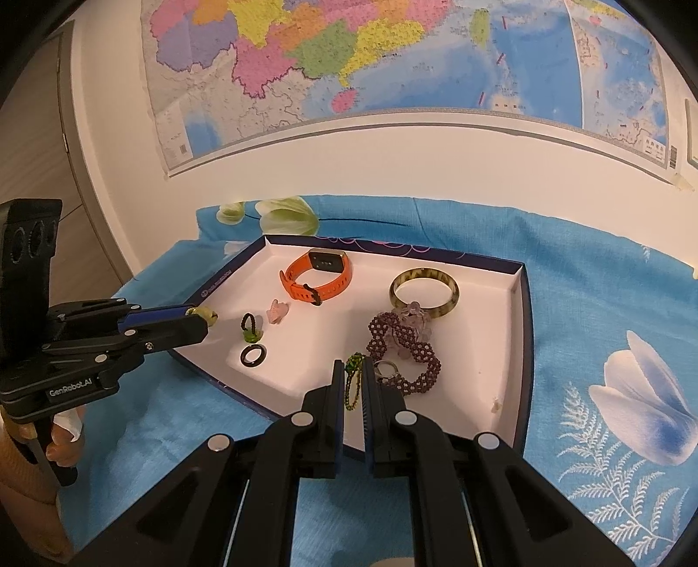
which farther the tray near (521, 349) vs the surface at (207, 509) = The tray near (521, 349)
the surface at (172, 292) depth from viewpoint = 12.4 inches
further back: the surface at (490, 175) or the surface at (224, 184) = The surface at (224, 184)
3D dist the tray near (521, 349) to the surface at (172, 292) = 15.8 inches
